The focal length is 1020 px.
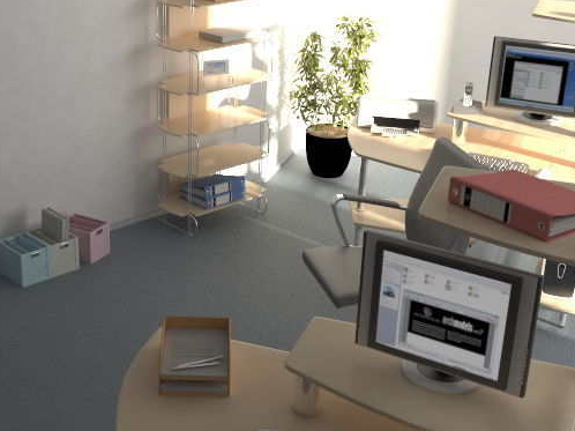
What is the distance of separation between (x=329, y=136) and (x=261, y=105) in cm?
89

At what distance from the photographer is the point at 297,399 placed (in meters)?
3.14

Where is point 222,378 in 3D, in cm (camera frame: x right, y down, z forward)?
(-20, 51, 320)

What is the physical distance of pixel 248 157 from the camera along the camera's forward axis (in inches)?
249

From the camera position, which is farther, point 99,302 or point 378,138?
point 378,138

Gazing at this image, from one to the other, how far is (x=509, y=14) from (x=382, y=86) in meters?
0.99

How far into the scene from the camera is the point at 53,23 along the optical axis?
17.9 ft

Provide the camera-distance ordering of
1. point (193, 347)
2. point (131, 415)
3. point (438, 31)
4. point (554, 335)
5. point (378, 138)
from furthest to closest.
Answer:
point (438, 31) > point (378, 138) > point (554, 335) > point (193, 347) > point (131, 415)

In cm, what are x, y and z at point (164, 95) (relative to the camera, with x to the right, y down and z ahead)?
(-74, -73, 617)

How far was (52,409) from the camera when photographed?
4.37m

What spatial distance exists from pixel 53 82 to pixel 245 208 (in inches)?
62.6

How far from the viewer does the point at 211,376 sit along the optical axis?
3.19 meters

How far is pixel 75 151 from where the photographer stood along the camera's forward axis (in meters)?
5.81

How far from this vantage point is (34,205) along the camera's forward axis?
5.71m

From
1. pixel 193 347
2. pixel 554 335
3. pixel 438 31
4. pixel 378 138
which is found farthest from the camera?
pixel 438 31

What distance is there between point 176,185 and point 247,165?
682 millimetres

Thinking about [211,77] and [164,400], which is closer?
[164,400]

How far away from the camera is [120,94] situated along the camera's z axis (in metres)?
5.92

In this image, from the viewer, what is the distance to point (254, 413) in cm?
315

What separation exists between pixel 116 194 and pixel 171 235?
42cm

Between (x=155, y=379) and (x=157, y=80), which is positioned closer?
(x=155, y=379)

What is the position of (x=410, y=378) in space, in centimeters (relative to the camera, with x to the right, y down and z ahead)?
(36, 48, 306)

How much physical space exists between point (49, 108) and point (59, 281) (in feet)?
3.16
